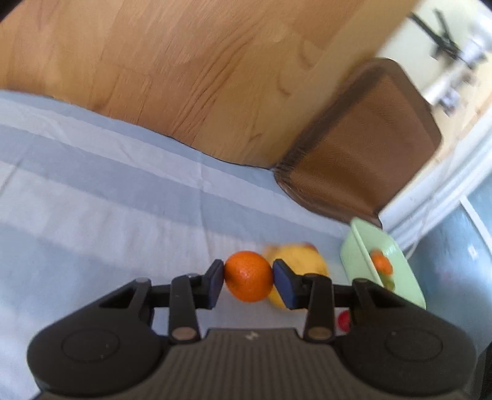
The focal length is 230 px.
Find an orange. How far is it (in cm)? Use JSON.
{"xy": [248, 275], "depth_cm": 13.7}
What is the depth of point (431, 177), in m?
0.517
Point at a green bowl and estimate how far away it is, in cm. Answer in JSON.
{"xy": [356, 268], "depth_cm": 30.0}
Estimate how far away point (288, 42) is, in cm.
23.7
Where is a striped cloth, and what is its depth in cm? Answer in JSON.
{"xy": [105, 202], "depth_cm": 17.9}
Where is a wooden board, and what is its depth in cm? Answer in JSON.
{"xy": [228, 78], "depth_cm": 26.5}
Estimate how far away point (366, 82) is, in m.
0.288
